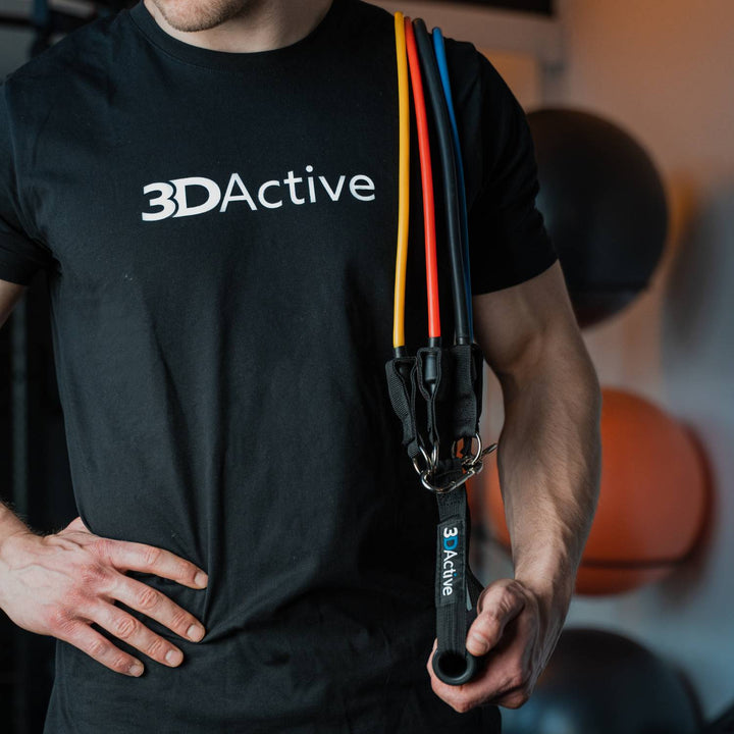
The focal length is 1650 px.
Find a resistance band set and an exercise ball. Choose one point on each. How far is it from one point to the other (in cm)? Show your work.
Resistance band set: pixel (436, 369), depth: about 194.8 cm
Exercise ball: pixel (633, 499), depth: about 367.8 cm
Difference across the image: about 59.0 cm
Depth difference = 367.8 - 194.8 = 173.0 cm
Total distance = sqrt(difference across the image^2 + depth difference^2) = sqrt(59.0^2 + 173.0^2) = 182.8 cm
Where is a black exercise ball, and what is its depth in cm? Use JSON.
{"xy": [597, 209], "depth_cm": 367.0}
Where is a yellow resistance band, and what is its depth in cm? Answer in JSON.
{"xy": [402, 184], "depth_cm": 202.1}
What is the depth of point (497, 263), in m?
2.155
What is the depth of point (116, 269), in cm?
198.4
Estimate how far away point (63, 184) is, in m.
1.995
